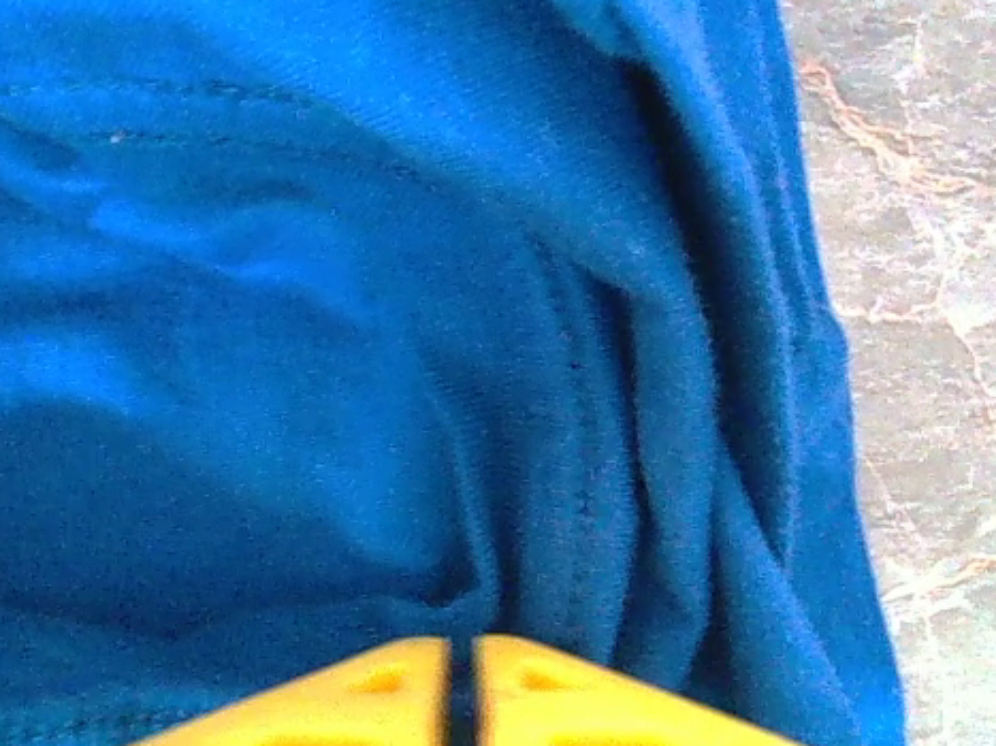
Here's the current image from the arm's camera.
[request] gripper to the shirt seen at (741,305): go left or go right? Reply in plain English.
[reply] For the shirt seen at (741,305), it's right.
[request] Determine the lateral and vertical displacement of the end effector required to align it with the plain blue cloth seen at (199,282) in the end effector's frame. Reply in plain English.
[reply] Shift it 3.6 cm to the left and 3.2 cm up.
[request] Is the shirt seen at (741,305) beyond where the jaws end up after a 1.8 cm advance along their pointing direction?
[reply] No
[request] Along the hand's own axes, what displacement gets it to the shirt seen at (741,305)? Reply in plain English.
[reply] Using the gripper's own axes, the move from the fingertips to the shirt seen at (741,305) is 2.7 cm to the right, 4.1 cm up and 0.8 cm forward.
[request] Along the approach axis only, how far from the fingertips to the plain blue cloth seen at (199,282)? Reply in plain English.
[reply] About 3.9 cm, forward only.
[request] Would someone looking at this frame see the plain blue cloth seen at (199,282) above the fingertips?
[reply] Yes.
